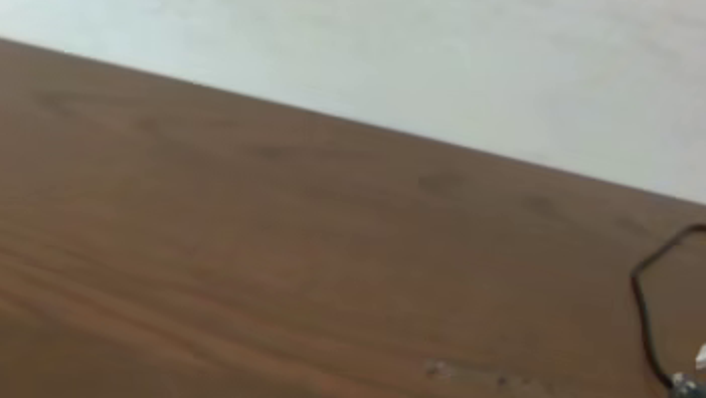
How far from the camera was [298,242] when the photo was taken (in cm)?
43.3

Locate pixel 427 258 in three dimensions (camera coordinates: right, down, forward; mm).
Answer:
(50, 40, 446)

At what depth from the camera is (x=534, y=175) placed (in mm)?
596

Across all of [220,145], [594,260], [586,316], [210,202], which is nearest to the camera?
[586,316]

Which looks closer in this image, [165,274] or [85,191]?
[165,274]

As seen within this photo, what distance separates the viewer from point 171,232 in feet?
1.360

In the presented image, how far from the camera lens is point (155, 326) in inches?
13.40

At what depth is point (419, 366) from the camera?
0.355 m

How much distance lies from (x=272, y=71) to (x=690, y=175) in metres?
0.398

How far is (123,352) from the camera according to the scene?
1.052 feet

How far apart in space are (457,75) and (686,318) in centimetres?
27.9

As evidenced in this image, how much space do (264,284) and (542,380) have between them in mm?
167

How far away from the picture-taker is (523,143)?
621 mm

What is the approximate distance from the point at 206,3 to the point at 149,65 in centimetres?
8.9

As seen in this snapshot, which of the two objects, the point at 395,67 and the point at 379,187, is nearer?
the point at 379,187

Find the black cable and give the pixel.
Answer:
(640, 300)

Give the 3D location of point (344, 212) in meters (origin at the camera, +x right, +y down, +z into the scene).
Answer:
(-0.007, 0.010, 0.478)

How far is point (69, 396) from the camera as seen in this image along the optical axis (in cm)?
29.1
